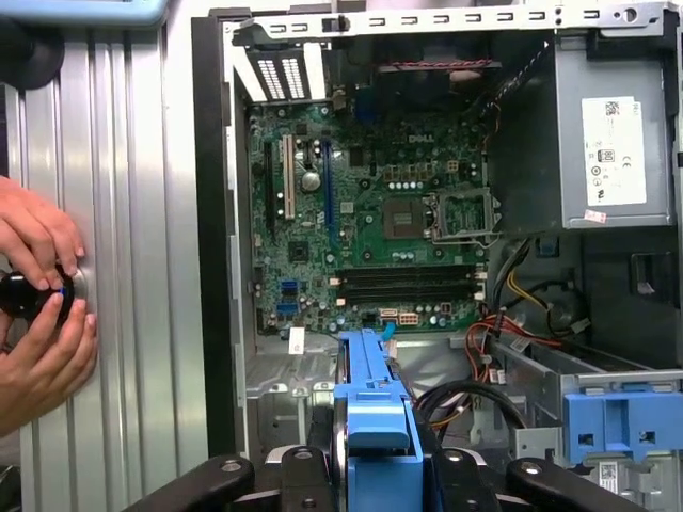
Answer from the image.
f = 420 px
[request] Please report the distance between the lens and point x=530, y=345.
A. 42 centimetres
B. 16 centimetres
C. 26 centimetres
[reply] A. 42 centimetres
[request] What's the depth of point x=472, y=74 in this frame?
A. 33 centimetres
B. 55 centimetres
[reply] A. 33 centimetres
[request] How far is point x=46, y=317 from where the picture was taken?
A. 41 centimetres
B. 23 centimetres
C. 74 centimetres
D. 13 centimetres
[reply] A. 41 centimetres
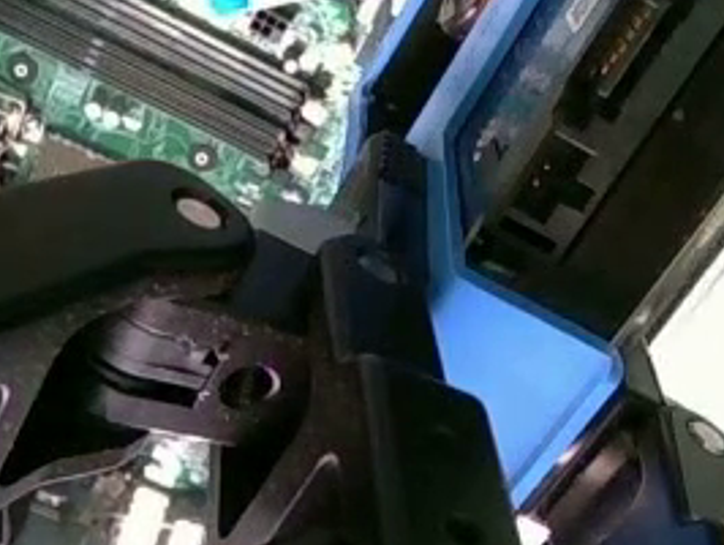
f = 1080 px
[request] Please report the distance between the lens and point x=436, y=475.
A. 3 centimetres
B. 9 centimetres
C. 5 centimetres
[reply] B. 9 centimetres
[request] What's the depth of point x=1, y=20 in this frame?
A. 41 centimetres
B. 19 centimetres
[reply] A. 41 centimetres
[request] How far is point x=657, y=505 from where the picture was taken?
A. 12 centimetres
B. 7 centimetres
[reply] A. 12 centimetres
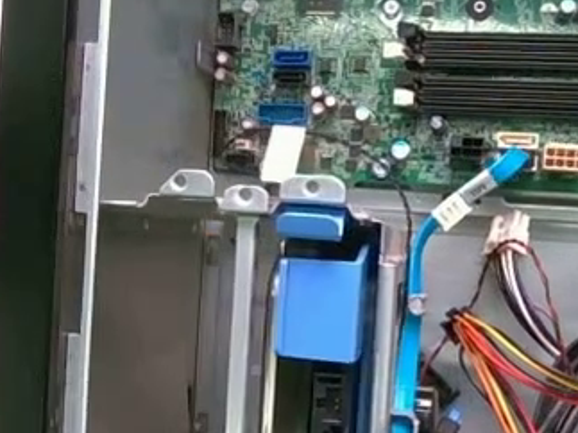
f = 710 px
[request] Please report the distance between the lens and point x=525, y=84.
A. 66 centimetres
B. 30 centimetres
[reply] B. 30 centimetres
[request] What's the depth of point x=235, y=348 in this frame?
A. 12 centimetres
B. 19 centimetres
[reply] B. 19 centimetres
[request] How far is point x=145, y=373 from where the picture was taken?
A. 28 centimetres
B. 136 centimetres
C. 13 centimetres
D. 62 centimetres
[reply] A. 28 centimetres
